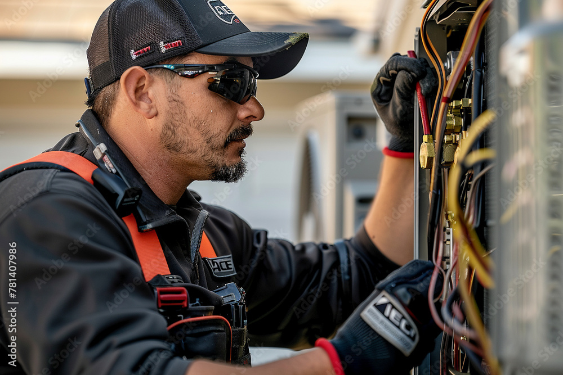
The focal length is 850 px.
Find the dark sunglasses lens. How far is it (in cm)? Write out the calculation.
Position in the image: (234, 85)
Edges: (208, 81), (255, 87)
Span in the image = √((255 - 208)² + (87 - 81)²) = 47 px
True span ≈ 6.2 cm
Depth = focal length × true span / span in the image = 850 × 6.2 / 47 = 112.1 cm
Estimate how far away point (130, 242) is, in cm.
96.3
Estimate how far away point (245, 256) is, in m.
1.232
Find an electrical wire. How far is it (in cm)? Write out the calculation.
Position in the image: (421, 102)
Edges: (411, 50), (428, 135)
Span in the image = √((428 - 411)² + (135 - 50)²) = 87 px
True span ≈ 10.1 cm
Depth = focal length × true span / span in the image = 850 × 10.1 / 87 = 98.7 cm
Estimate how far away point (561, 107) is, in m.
0.710
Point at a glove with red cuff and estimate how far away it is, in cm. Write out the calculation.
Position in the image: (400, 97)
Edges: (394, 151), (405, 55)
Span in the image = √((405 - 394)² + (151 - 55)²) = 97 px
True span ≈ 12.5 cm
Depth = focal length × true span / span in the image = 850 × 12.5 / 97 = 109.5 cm
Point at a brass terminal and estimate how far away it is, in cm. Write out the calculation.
Position in the image: (427, 152)
Edges: (426, 168), (428, 135)
Span in the image = √((428 - 426)² + (168 - 135)²) = 33 px
True span ≈ 3.8 cm
Depth = focal length × true span / span in the image = 850 × 3.8 / 33 = 97.9 cm
